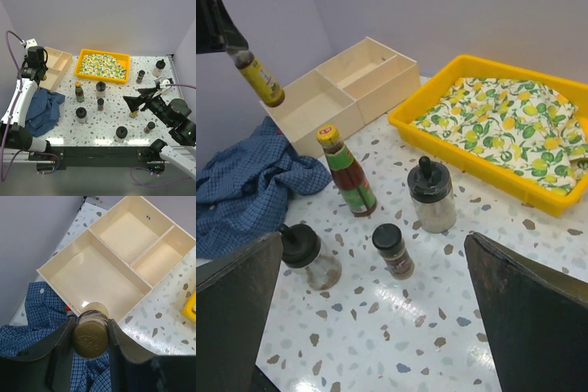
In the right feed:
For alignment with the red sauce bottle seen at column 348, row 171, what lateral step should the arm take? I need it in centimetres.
I'd say 4.1 centimetres to the left.
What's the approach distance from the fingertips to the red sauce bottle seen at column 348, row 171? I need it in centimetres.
Approximately 27.6 centimetres.
